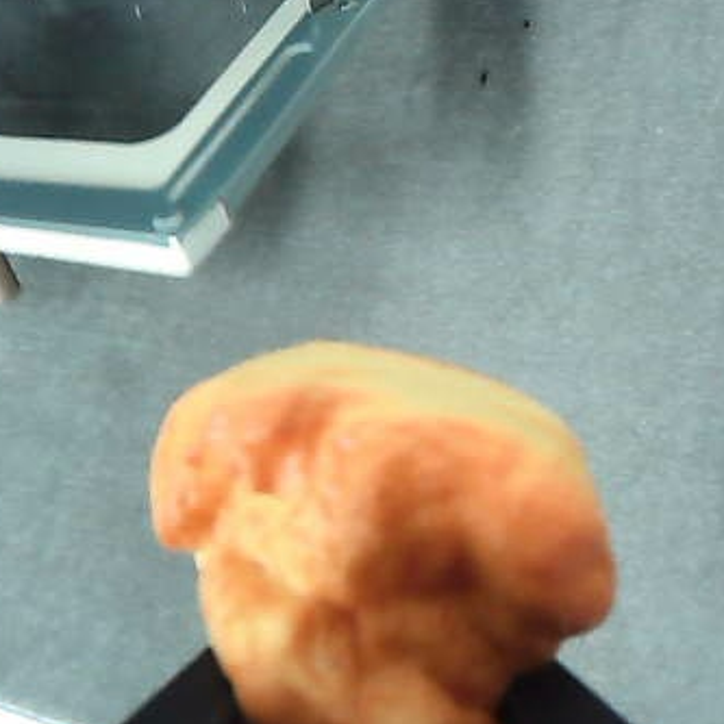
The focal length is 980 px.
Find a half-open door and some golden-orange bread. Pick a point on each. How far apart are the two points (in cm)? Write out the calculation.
Half-open door: at (92, 188), depth ≈ 22.8 cm
Golden-orange bread: at (383, 538), depth ≈ 8.7 cm
Offset across the image ≈ 9.0 cm
Depth offset = 22.8 - 8.7 = 14.1 cm
Total distance = √(offset across the image² + depth offset²) = √(9.0² + 14.1²) = 16.7 cm
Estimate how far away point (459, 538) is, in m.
0.089
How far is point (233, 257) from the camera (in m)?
0.371
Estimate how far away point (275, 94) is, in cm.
24.0
